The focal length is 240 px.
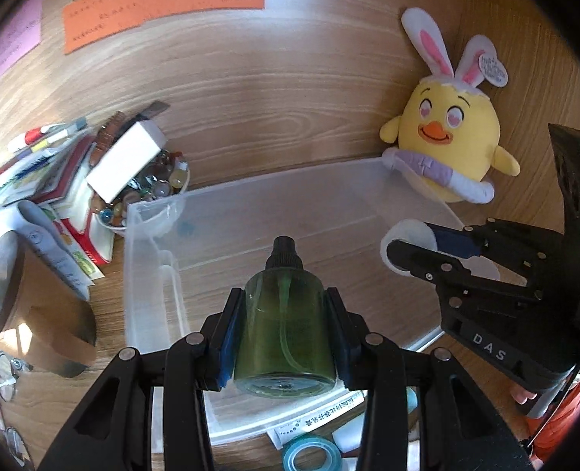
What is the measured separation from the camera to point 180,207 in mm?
167

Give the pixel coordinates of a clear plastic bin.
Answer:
(148, 263)

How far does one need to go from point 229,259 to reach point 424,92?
0.315 meters

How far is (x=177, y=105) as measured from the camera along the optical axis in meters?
0.202

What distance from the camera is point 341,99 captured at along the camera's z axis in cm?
27.1

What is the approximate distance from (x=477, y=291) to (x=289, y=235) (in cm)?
17.9

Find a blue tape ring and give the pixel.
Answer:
[312,457]

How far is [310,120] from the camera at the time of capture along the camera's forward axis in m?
0.281

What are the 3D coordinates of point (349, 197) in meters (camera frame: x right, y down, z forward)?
(0.063, -0.040, 0.239)

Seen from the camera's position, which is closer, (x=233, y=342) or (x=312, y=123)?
(x=233, y=342)

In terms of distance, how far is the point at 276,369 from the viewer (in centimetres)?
7.1

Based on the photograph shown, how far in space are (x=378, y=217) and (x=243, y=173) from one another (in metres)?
0.181

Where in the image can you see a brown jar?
[26, 294]

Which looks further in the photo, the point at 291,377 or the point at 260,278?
the point at 260,278

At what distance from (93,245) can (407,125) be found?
396 millimetres

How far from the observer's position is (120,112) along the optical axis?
0.155 meters

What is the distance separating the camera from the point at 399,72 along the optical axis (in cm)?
25.4

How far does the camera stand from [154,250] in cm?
17.7

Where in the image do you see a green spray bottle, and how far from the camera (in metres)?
(282, 324), 0.084 metres

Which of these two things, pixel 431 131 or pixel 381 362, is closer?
pixel 381 362

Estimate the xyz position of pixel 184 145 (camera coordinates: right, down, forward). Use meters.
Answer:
(-0.122, -0.105, 0.240)
